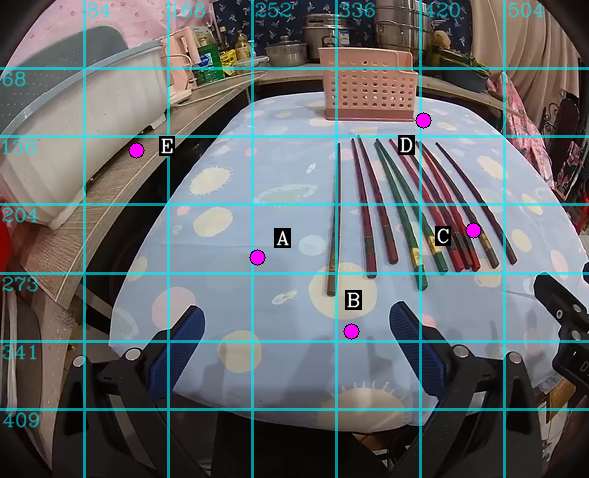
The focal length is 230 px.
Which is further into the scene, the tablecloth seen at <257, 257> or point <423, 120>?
point <423, 120>
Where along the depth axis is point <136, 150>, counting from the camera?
298 millimeters
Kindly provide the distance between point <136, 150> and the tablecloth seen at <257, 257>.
305 millimeters
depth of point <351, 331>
153 millimeters
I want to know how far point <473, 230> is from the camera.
192 millimeters
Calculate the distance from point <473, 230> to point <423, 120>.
308 millimeters
